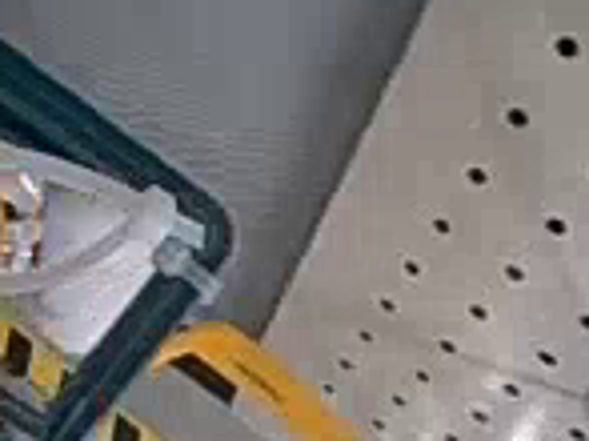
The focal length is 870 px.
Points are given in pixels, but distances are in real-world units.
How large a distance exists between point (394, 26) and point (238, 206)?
14.8cm

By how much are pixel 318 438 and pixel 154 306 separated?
0.388 ft

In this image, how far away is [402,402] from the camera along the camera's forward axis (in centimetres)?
40.1

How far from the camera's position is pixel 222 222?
7.99 inches

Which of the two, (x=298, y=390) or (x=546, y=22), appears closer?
(x=546, y=22)

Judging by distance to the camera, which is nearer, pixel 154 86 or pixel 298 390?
pixel 298 390

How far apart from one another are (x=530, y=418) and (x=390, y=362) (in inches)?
2.40

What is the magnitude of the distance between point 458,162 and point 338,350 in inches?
5.46

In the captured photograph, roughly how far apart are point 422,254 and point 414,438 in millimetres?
124

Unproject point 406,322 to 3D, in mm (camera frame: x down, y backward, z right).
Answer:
(42, -361, 44)

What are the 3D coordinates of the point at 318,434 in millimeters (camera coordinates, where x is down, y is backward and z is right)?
(72, -292, 7)

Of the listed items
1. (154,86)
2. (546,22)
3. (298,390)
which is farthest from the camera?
(154,86)

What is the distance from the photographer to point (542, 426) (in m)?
0.358

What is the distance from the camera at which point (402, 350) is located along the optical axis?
37.5 centimetres

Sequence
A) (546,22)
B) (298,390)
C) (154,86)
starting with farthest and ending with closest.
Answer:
(154,86) > (298,390) > (546,22)

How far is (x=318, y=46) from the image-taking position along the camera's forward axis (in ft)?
1.095

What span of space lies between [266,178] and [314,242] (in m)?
0.055

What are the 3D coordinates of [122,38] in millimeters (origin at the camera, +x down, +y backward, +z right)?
(-84, -394, -80)

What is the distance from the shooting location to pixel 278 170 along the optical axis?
1.292 ft

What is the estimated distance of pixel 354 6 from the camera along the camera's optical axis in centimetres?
31.2

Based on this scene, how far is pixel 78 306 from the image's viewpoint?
0.959 ft

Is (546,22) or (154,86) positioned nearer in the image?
(546,22)

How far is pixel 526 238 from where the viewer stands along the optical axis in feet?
0.977
